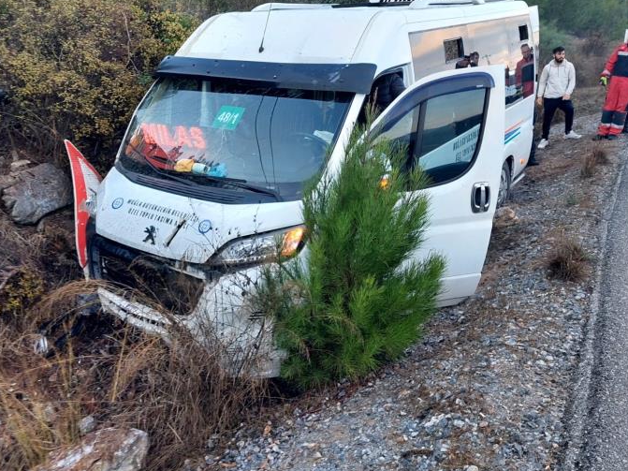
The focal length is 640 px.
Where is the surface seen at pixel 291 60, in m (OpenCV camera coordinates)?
(-0.18, -1.40, 5.05)

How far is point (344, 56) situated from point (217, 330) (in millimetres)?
2293

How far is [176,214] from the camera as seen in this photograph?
4341 millimetres

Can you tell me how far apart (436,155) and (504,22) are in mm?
3690

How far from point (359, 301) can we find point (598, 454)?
4.87 ft

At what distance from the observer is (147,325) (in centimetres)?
430

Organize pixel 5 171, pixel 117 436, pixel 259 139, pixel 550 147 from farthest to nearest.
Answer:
pixel 550 147 → pixel 5 171 → pixel 259 139 → pixel 117 436

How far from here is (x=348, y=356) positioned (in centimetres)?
413

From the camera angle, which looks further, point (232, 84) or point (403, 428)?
point (232, 84)

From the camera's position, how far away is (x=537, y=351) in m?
4.64

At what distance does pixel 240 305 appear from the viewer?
4.09m

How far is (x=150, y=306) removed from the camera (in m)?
4.36

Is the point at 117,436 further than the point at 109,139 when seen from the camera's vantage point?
No

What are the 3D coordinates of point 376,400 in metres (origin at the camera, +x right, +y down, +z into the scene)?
(0.40, 1.06, 4.29)

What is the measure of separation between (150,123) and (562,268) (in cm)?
372

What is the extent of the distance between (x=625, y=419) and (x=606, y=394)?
0.23 meters

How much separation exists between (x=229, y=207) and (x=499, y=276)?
291 cm

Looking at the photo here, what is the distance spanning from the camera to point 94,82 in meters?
7.12

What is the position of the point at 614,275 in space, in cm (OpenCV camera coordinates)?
(261, 34, 591)

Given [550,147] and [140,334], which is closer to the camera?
[140,334]

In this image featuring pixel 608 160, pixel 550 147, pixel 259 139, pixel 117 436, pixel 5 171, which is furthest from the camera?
pixel 550 147

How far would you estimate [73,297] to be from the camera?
193 inches

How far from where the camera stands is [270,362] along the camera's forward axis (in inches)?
167
